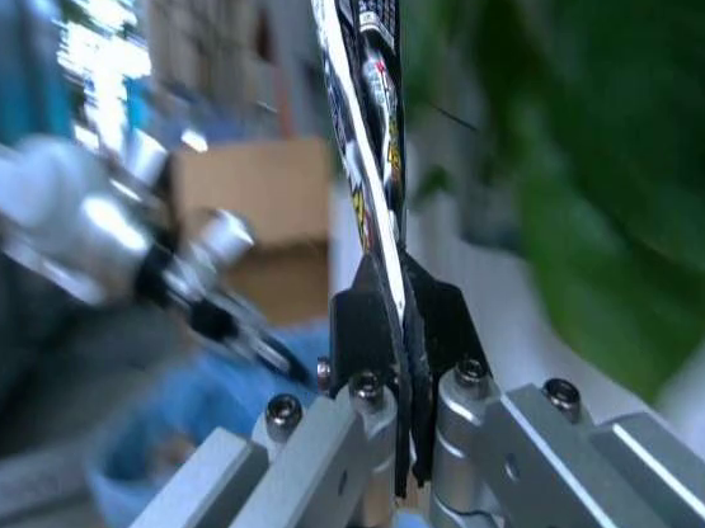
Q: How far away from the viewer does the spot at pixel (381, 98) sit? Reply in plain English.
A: The depth of the spot at pixel (381, 98) is 132 mm.
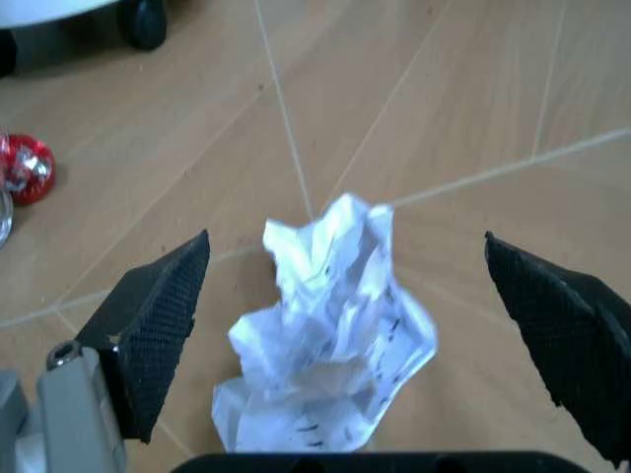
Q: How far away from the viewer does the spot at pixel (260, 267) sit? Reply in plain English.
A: The depth of the spot at pixel (260, 267) is 251 mm.
